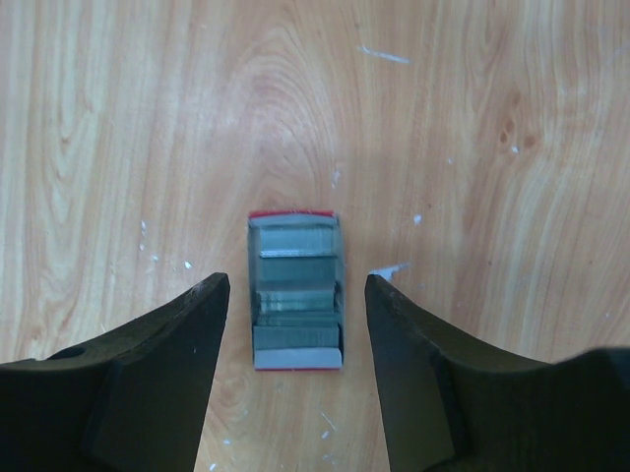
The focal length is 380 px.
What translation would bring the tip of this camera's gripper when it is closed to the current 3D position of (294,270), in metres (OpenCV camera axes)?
(-0.001, -0.004, 0.009)

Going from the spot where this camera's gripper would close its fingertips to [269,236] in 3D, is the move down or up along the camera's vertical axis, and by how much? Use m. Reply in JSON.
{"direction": "up", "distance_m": 0.018}

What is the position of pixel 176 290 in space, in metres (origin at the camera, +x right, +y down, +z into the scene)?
(-0.060, 0.025, 0.170)

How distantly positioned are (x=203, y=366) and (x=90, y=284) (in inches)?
3.41

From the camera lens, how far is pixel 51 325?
6.75 inches

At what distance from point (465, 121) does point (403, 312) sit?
100 mm

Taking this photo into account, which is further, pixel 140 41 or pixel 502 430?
pixel 140 41

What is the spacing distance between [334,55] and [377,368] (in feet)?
0.412

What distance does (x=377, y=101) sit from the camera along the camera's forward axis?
0.534 feet

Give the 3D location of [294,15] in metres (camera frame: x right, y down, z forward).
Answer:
(-0.007, -0.092, 0.160)

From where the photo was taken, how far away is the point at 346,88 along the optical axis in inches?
6.40

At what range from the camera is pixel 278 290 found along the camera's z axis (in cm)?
15.9

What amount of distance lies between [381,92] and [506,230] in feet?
0.266

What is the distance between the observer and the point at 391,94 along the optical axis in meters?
0.163

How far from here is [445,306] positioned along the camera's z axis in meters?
0.170

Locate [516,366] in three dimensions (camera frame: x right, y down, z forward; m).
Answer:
(0.035, 0.023, 0.065)

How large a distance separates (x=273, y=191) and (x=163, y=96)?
62 mm

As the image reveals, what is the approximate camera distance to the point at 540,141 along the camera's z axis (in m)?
0.164

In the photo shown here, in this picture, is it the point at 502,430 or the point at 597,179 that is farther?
the point at 597,179

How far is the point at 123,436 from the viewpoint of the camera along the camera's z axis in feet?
0.224

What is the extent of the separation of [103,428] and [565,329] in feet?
0.605

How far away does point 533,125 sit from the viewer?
0.163 m

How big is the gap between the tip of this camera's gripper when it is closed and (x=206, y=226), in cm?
5.0

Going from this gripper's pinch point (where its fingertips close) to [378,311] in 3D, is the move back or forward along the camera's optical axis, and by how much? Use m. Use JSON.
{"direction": "back", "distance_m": 0.025}
